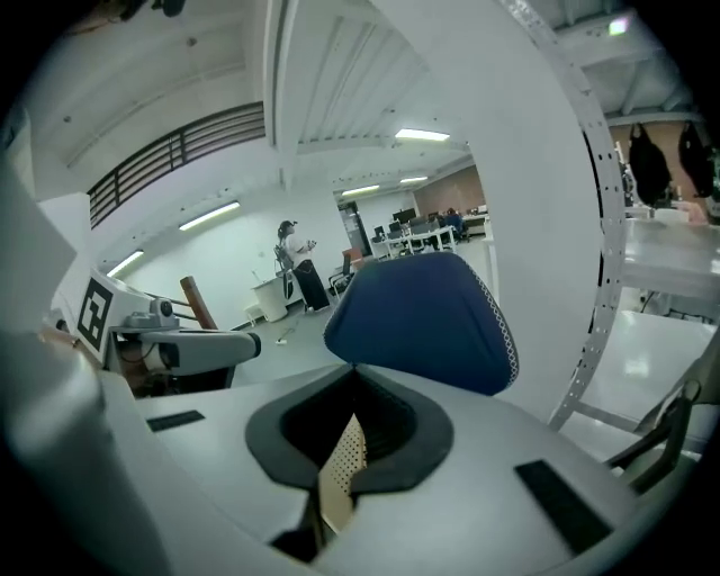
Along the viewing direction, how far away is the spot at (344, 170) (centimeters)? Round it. 368 cm
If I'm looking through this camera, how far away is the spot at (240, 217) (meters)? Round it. 3.01 m
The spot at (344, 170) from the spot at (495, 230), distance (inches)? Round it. 170 in
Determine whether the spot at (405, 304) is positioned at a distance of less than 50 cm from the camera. yes
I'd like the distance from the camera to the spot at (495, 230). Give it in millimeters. 301 mm
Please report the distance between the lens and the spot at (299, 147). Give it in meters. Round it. 2.13 m
